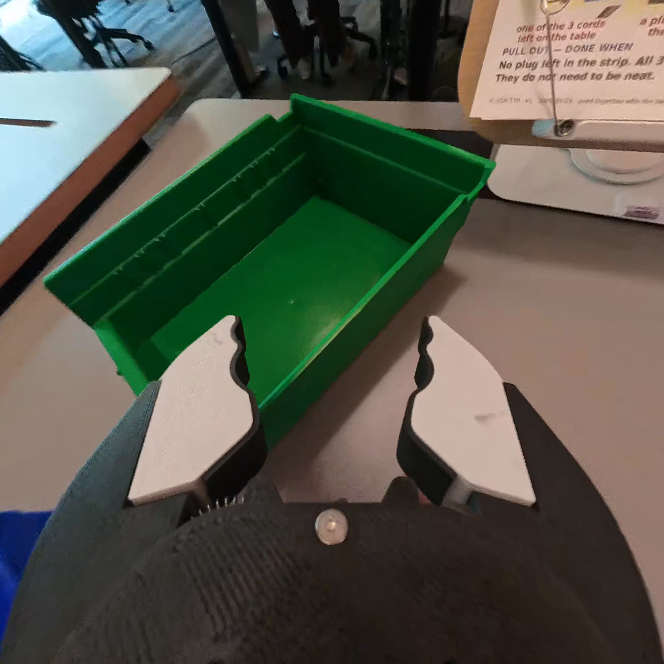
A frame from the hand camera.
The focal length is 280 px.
> camera to the grey table at pixel (538, 305) longer than camera to the instruction sheet at pixel (574, 61)? Answer in JSON.
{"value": true}
> Which is further into the scene, the spot at pixel (267, 429) or the spot at pixel (3, 23)? Answer in JSON.
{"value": "spot at pixel (3, 23)"}
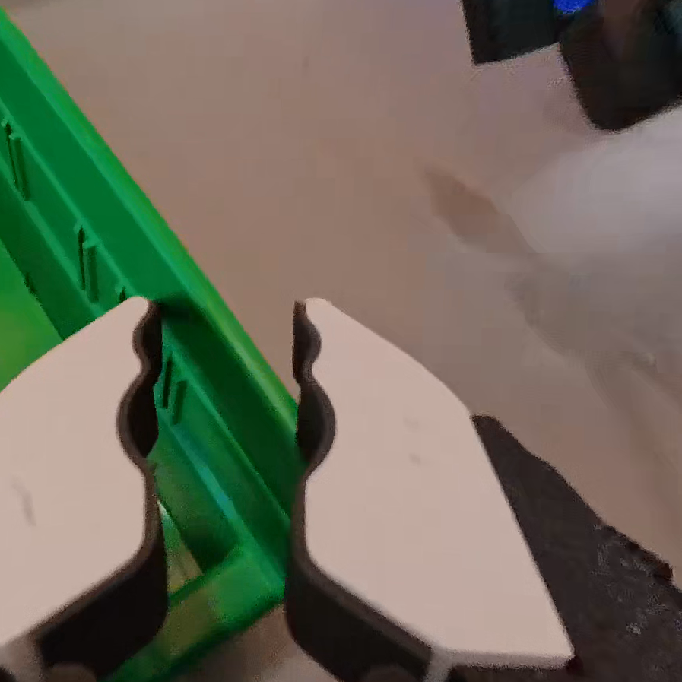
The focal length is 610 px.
> camera to the spot at pixel (531, 208) longer than camera to the spot at pixel (39, 380)? Answer in JSON.
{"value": true}
> Which is further into the scene, the grey table at pixel (292, 101) or the spot at pixel (481, 465)? Answer in JSON.
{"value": "grey table at pixel (292, 101)"}
